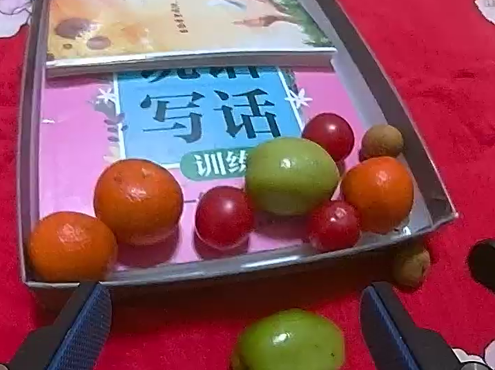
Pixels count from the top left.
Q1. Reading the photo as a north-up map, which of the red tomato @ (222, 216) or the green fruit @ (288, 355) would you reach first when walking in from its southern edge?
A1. The green fruit

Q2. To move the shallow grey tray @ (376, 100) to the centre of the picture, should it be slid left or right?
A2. Left

